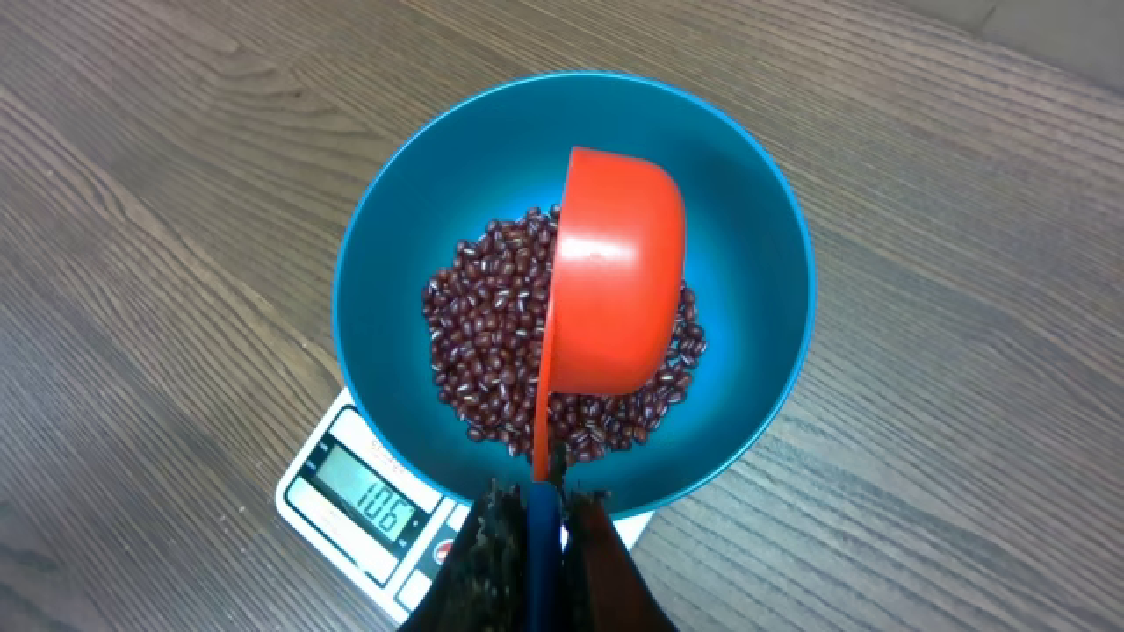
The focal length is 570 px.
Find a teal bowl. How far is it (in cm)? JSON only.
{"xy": [478, 169], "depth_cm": 25.1}
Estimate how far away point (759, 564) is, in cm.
25.5
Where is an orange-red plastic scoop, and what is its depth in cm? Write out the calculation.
Location: (622, 225)
Endpoints: (548, 312), (672, 328)
Size in the image = √((672 - 548)² + (328 - 312)²) = 125 px
Real size ≈ 3.3 cm
Depth = focal length · real size / size in the image = 570 · 3.3 / 125 = 15.0 cm
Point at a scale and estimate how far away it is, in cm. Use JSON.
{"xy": [380, 524], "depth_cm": 26.4}
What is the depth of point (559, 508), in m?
0.09
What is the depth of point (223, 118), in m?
0.38
